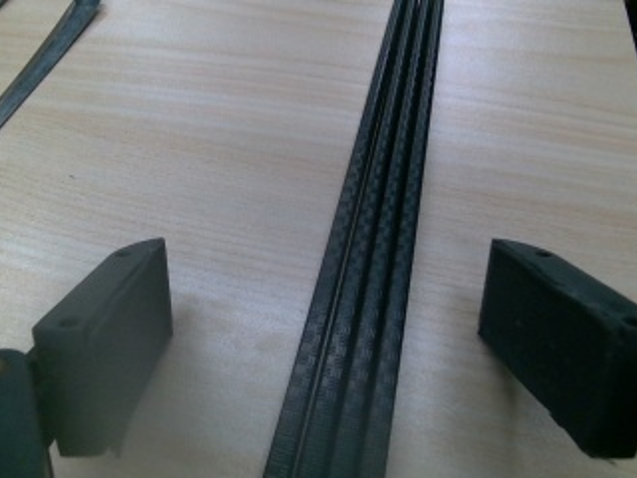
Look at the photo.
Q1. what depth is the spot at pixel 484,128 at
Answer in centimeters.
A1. 14.1 centimeters.

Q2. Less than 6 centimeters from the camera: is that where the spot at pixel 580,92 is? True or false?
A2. False.

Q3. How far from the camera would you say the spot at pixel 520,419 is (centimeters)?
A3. 9.9 centimeters.

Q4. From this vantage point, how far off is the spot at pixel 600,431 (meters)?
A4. 0.065 meters.

